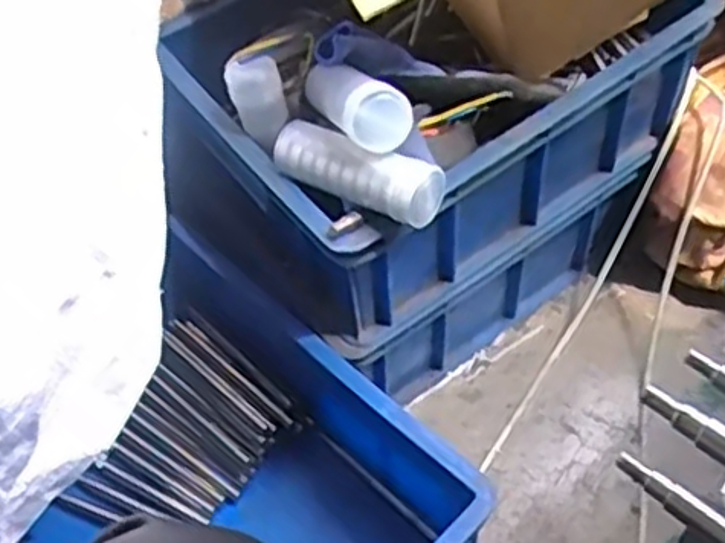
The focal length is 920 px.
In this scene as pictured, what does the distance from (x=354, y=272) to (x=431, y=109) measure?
0.443 ft

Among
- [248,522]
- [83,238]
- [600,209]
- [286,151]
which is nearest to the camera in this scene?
[83,238]

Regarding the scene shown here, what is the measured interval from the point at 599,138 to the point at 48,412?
501mm

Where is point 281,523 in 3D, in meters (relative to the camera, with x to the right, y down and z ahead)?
(-0.071, 0.222, 0.816)

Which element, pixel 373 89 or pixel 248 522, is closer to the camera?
pixel 373 89

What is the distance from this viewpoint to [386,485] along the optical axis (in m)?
0.820

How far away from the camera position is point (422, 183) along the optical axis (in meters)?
0.616

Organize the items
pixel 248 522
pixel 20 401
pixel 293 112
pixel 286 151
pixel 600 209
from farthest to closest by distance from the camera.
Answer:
1. pixel 600 209
2. pixel 248 522
3. pixel 293 112
4. pixel 286 151
5. pixel 20 401

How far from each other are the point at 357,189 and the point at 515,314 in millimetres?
335

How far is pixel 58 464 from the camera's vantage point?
57.0 cm

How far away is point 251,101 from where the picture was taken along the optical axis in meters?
0.687

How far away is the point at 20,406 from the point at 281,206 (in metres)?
0.255

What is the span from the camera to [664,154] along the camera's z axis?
0.849 meters

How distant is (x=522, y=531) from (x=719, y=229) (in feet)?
1.112

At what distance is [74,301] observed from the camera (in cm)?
55.7

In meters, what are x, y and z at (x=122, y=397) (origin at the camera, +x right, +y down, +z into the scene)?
(-0.153, 0.080, 0.594)

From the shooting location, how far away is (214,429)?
2.828 ft

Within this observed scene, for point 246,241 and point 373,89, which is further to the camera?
point 246,241

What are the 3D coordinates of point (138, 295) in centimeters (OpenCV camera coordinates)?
(-14.5, 1.5, 59.9)

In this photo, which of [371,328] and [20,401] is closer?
[20,401]

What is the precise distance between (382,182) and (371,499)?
0.321 m

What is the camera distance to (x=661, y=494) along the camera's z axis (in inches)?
13.19

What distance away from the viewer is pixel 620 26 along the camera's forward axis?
0.782 meters
